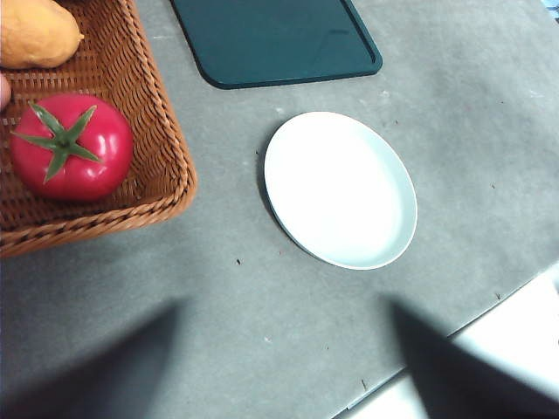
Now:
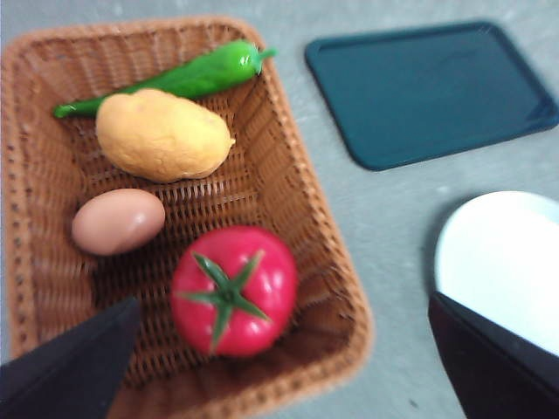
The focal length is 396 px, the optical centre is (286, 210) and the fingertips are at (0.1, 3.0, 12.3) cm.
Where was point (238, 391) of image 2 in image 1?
[70, 221]
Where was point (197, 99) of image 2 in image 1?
out of view
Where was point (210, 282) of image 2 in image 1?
[47, 130]
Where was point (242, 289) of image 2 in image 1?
[77, 138]
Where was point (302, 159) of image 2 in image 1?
[146, 54]
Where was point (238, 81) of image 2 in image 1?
out of view
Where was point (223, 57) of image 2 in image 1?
out of view
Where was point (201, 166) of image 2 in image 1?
[48, 51]
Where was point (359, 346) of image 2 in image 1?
[183, 194]
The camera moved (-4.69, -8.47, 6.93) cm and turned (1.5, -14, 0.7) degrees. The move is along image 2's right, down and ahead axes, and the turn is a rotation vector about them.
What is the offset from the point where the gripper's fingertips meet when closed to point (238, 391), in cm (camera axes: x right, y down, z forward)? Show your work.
In image 1: (70, 221)
Lens distortion: small
Corrected for the turn = (70, 221) rotated by (-1.5, 14, -0.7) degrees = (183, 232)
Shift in y = 232 - 391 = -159 px
Pixels from centre = 232 - 210 = 22 px
Depth = (focal length * move down - pixels from centre * move ahead) / shift = (396 * (-8.47) - 22 * 6.93) / (-159) = (-3354.12 - 152.46) / (-159) = -3506.58 / (-159) = 22.1 cm
Right of the camera = (x - centre x) * depth / focal length = (238 - 286) * 22.1 / 396 = -2.7 cm
Down from the camera = (y - centre y) * depth / focal length = (391 - 210) * 22.1 / 396 = 10.1 cm
Offset = (right, down, depth) - fingertips = (-2.7, 10.1, 22.1) - (0.1, 3.0, 12.3) = (-2.8, 7.1, 9.8) cm
Between the fingers? no
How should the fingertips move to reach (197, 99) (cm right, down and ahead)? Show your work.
In image 1: out of view, so can't triangulate
Depth by eye: about 33.2 cm
Right of the camera = (x - centre x) * depth / focal length = (197 - 286) * 33.2 / 396 = -7.5 cm
Down from the camera = (y - centre y) * depth / focal length = (99 - 210) * 33.2 / 396 = -9.3 cm
Offset = (right, down, depth) - fingertips = (-7.5, -9.3, 33.2) - (0.1, 3.0, 12.3) = (-7.6, -12.3, 20.9) cm
Between the fingers? no
